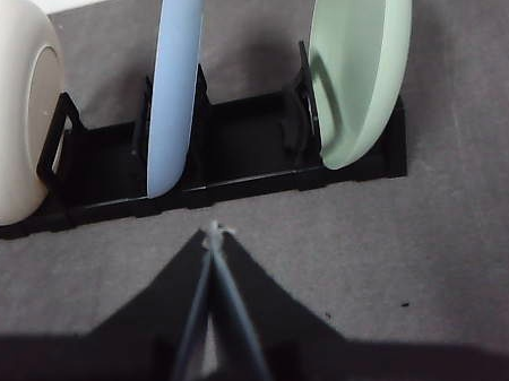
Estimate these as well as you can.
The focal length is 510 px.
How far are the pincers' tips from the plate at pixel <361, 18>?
32.9 centimetres.
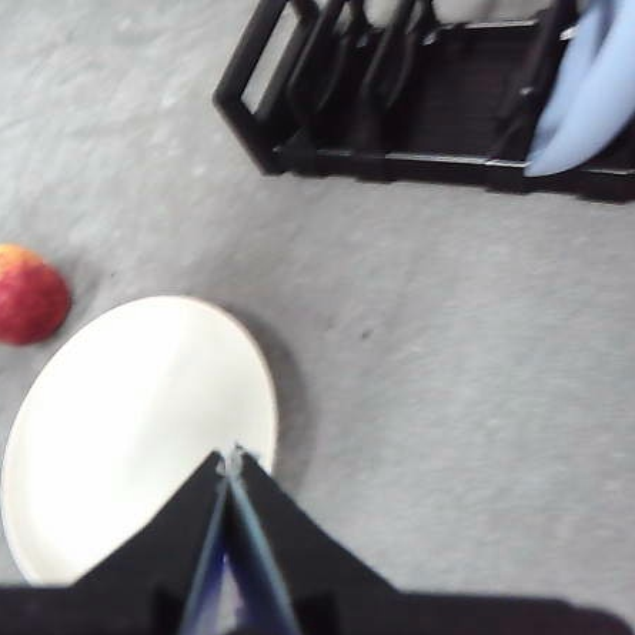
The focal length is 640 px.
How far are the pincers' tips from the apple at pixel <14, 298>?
36.7 centimetres.
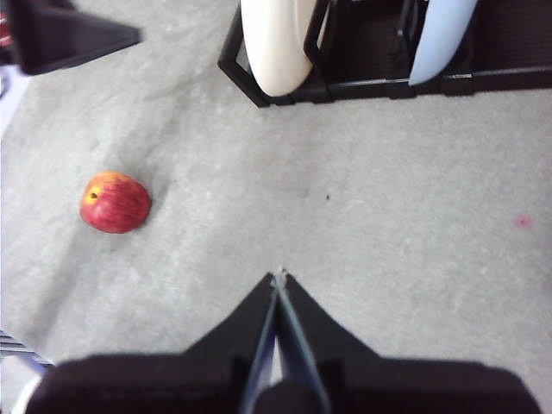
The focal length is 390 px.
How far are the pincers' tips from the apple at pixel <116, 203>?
36.8 centimetres.
